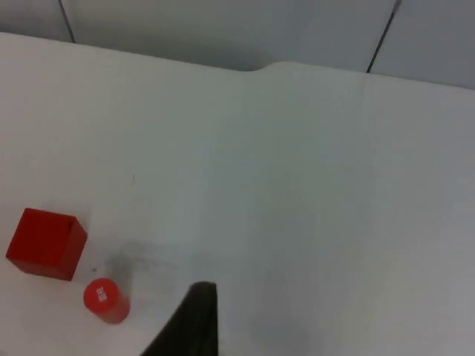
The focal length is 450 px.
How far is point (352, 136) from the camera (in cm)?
54.0
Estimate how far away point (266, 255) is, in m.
0.466
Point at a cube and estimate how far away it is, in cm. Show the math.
Location: (46, 245)
Edges: (15, 232), (81, 255)
Size in the image = sqrt((81 - 15)^2 + (255 - 232)^2) = 70 px
True size ≈ 6.4 cm
Depth = focal length * true size / size in the image = 450 * 6.4 / 70 = 41.1 cm
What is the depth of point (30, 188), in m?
0.488
